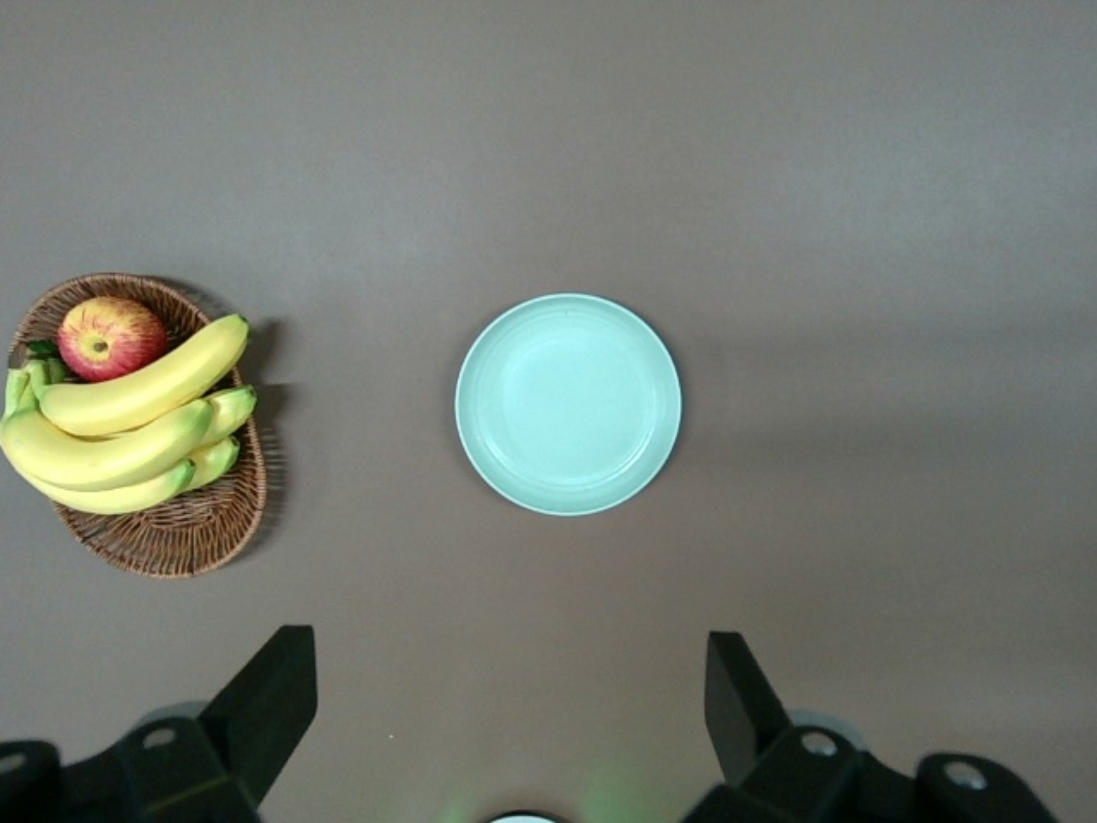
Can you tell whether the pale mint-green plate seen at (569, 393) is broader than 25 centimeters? no
